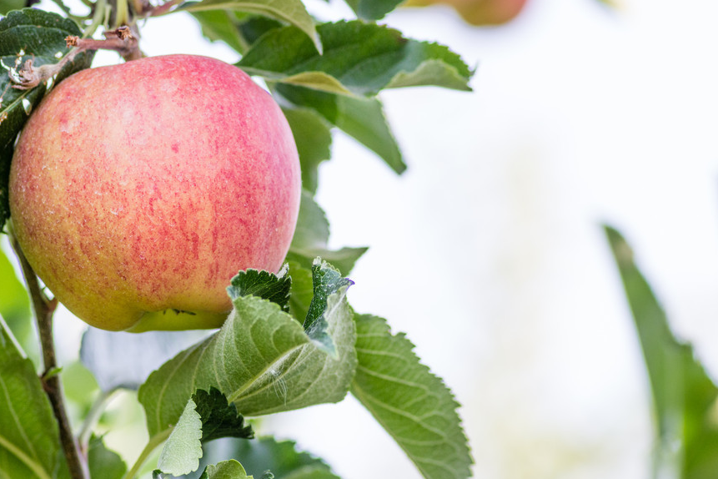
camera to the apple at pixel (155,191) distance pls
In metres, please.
0.261
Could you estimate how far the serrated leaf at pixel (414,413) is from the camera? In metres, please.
0.308
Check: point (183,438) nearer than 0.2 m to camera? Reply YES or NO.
NO
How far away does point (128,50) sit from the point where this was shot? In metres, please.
0.295
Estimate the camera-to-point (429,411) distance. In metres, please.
0.307
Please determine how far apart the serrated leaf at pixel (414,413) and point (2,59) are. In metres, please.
0.143
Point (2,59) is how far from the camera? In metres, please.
0.274
